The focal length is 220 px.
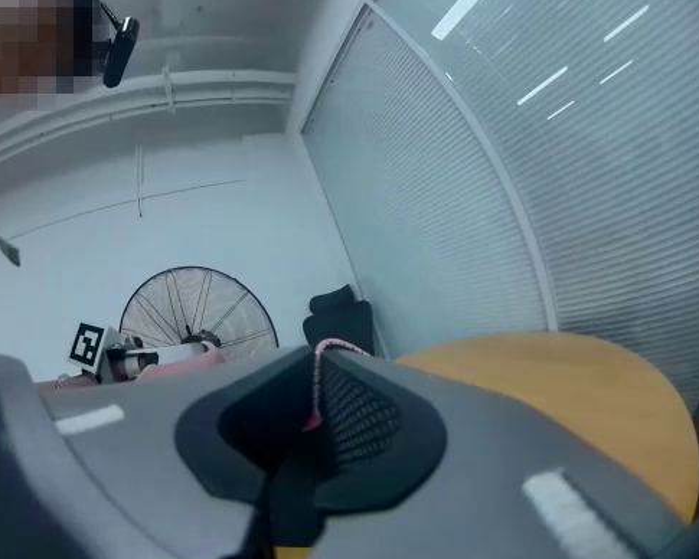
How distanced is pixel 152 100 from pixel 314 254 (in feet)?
5.71

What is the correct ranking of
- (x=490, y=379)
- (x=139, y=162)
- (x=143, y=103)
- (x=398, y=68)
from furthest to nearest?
(x=139, y=162)
(x=143, y=103)
(x=398, y=68)
(x=490, y=379)

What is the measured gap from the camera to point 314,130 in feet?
4.52

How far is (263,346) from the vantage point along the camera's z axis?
0.91 metres

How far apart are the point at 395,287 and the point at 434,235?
0.42 metres

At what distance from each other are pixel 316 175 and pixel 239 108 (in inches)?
46.21

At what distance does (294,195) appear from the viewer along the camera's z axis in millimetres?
1660

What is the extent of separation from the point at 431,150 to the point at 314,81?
1084 millimetres

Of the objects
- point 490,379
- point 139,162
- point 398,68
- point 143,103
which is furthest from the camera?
point 139,162

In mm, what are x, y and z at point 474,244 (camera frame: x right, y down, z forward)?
(495, -124, 804)

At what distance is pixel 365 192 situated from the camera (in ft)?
3.95

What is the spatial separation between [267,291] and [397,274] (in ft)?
2.97

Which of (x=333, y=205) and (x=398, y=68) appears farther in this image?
(x=333, y=205)

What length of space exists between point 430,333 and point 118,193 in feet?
7.74

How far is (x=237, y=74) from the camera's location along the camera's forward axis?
997 millimetres

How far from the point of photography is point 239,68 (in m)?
1.36

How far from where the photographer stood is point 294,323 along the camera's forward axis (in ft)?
5.17

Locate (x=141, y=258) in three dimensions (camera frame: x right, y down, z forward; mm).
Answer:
(-1423, -89, 1106)

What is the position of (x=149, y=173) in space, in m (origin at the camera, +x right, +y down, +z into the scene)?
(-1.578, -0.790, 1.152)

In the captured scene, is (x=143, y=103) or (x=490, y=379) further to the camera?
(x=143, y=103)

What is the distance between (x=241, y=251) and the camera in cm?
143.7

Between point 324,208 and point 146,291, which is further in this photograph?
point 324,208

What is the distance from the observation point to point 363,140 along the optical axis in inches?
41.41
